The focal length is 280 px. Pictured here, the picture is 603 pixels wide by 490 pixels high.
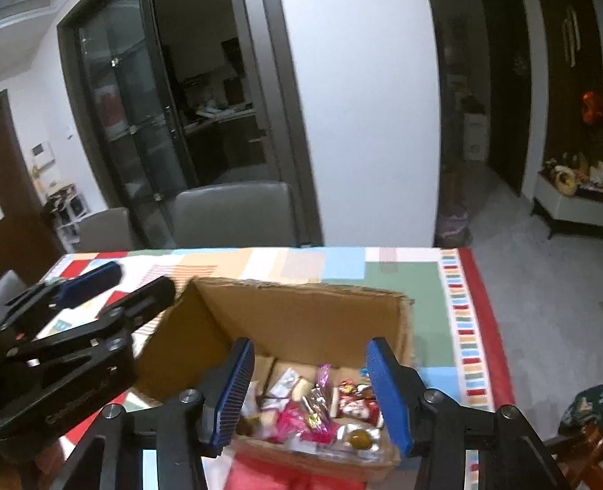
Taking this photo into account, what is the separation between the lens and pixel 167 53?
2754 mm

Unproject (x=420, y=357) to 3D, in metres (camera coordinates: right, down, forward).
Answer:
(0.157, 0.146, 0.317)

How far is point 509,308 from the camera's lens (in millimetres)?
1099

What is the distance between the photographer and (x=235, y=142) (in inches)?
130.96

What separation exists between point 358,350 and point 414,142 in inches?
41.81

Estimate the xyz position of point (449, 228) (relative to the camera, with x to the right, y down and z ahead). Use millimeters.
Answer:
(838, -107, 1413)

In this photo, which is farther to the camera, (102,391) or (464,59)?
(464,59)

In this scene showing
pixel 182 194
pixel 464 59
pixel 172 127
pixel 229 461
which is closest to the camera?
pixel 229 461

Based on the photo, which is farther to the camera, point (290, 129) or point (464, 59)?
point (464, 59)

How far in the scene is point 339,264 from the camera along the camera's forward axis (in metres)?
0.504

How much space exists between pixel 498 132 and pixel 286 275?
9.932 feet

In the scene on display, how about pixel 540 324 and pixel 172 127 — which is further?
pixel 172 127

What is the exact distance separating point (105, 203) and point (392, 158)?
6.353 ft

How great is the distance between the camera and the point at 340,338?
0.280 m

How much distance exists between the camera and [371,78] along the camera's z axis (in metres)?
0.956

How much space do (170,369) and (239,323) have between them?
0.336 feet

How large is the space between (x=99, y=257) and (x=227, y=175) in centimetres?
278.4

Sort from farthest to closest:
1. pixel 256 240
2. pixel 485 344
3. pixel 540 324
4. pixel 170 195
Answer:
1. pixel 170 195
2. pixel 540 324
3. pixel 256 240
4. pixel 485 344

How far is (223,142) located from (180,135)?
82.45 inches

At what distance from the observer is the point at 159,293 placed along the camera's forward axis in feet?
0.446

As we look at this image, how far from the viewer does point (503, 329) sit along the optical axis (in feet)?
3.337

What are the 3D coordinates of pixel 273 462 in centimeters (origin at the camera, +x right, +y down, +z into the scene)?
(-3.3, 22.8, 22.4)

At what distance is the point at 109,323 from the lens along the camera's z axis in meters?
0.098
